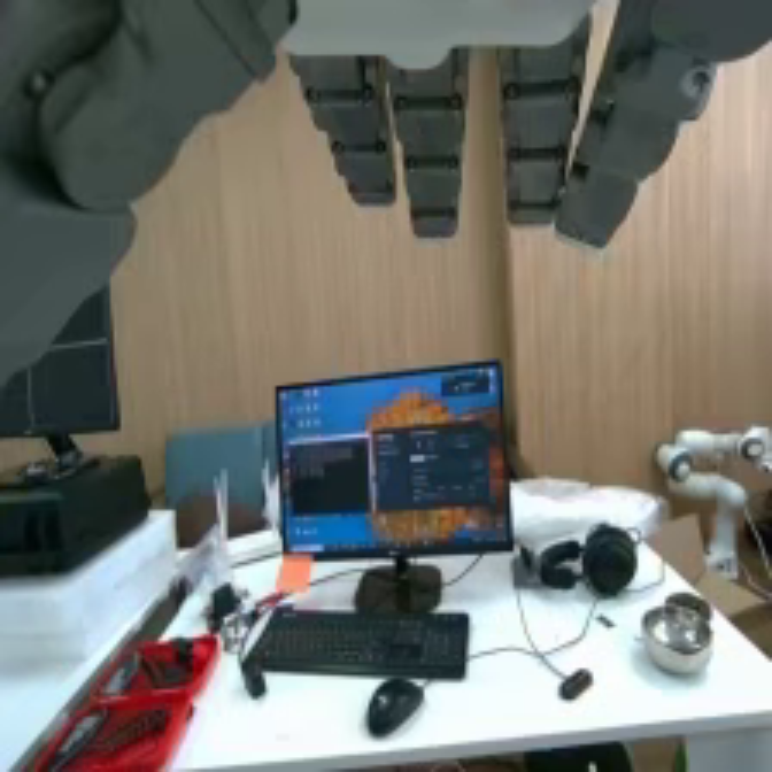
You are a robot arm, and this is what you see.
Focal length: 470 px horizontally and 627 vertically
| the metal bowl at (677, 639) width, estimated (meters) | 0.105 |
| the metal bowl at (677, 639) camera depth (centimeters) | 80.6 |
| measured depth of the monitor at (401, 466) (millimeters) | 1108 |
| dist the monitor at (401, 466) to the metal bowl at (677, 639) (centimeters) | 58.7 |
